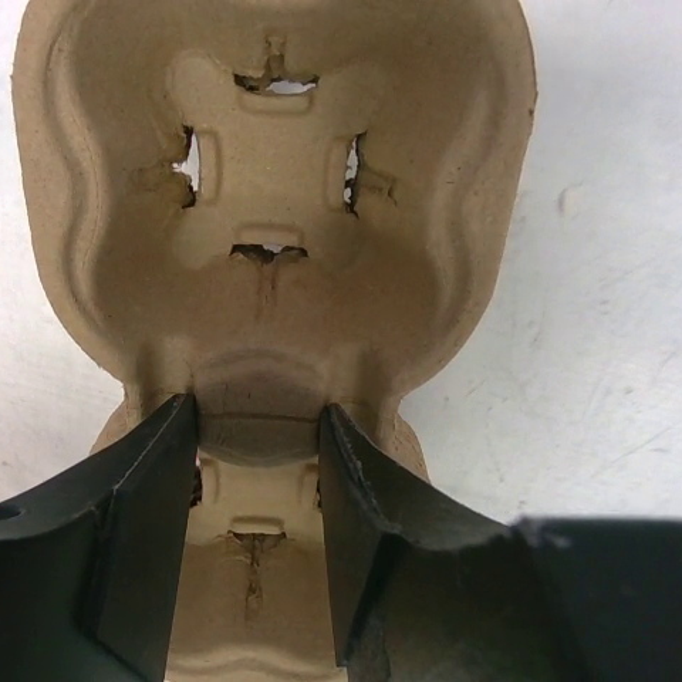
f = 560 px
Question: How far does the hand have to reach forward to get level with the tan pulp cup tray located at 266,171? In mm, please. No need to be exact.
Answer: 50mm.

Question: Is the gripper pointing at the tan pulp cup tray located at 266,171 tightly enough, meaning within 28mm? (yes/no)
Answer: no

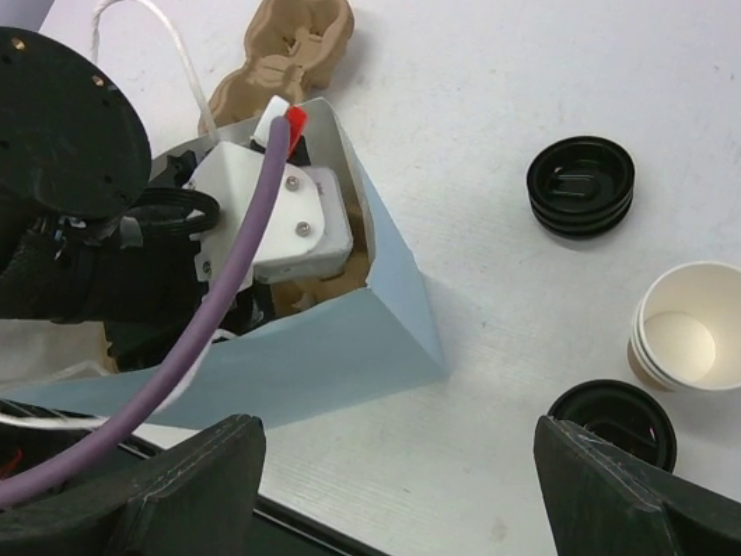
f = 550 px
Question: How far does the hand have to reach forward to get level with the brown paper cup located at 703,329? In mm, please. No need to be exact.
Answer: 200mm.

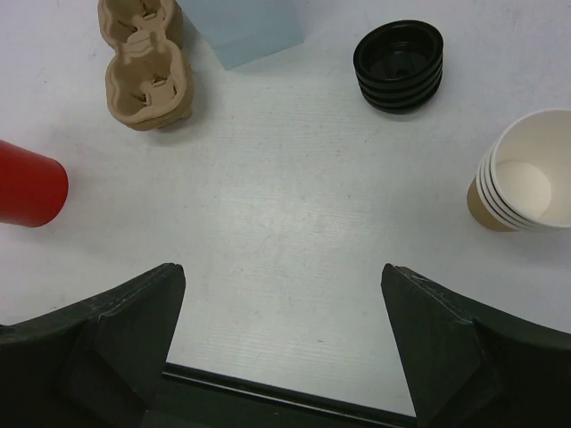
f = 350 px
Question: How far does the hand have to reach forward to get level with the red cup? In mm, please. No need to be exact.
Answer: 226mm.

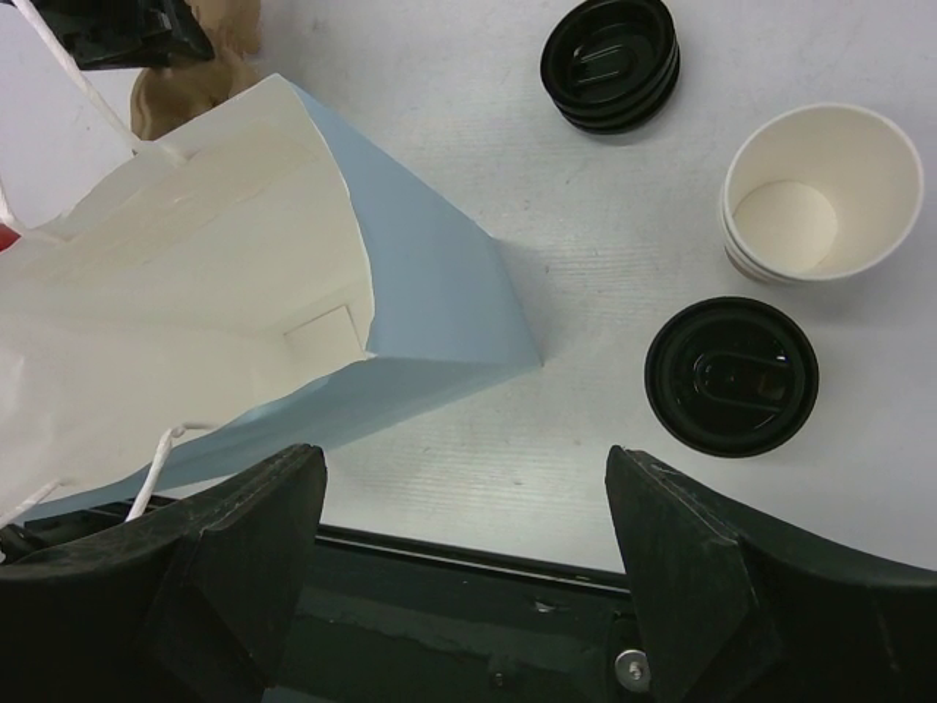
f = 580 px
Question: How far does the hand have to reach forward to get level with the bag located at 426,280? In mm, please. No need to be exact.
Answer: 102mm.

